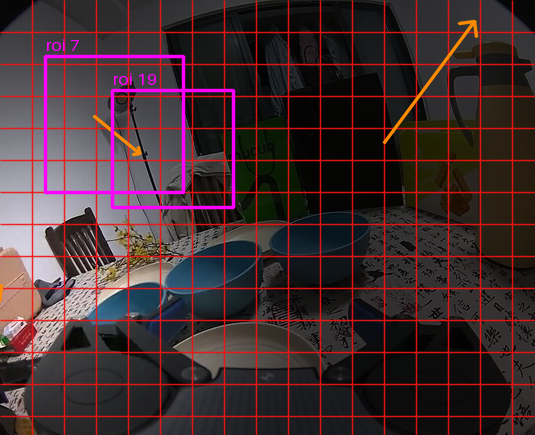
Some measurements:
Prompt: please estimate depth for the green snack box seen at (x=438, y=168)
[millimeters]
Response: 409 millimeters.

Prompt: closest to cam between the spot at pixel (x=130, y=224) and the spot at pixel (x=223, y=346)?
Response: The spot at pixel (x=223, y=346).

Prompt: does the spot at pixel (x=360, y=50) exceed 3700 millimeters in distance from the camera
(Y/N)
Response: N.

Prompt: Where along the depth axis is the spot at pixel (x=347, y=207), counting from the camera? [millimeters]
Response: 637 millimeters.

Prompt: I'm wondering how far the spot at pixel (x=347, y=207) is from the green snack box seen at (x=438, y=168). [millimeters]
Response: 274 millimeters.

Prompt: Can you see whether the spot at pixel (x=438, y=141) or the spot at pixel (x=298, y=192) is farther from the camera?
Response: The spot at pixel (x=298, y=192).

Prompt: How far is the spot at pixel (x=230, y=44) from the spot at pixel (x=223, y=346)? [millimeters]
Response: 2455 millimeters.

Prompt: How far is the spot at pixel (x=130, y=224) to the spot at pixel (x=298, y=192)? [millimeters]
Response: 568 millimeters.

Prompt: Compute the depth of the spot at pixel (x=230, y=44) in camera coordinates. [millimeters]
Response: 1745 millimeters.

